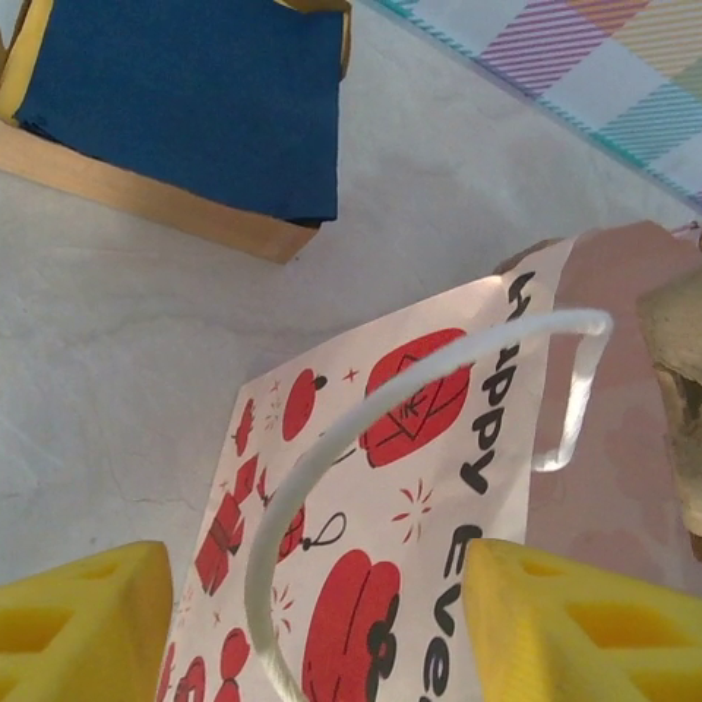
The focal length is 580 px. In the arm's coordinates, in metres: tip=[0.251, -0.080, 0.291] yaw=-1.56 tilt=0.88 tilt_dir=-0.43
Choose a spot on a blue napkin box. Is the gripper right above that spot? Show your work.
Blue napkin box: pixel (182, 104)
Spot straight below the gripper: (92, 550)
Offset right in the image ≈ 0.021 m
Offset up in the image ≈ 0.281 m
Image right, in the arm's axes = (cos(yaw), sin(yaw)) = (cos(-1.56), sin(-1.56)) = (0.011, -1.000)
Image up, in the arm's axes = (-sin(yaw), cos(yaw)) = (1.000, 0.011)
Move = offset right · image right + offset up · image up = 0.021 · (0.011, -1.000) + 0.281 · (1.000, 0.011) = (0.281, -0.018) m
Target = tip + move = (0.251, -0.080) + (0.281, -0.018) = (0.532, -0.098) m
Distance to move = √(0.281² + (-0.018)²) = 0.282 m
Lined up (within 0.02 m)? 0.282 ≥ 0.02, so no
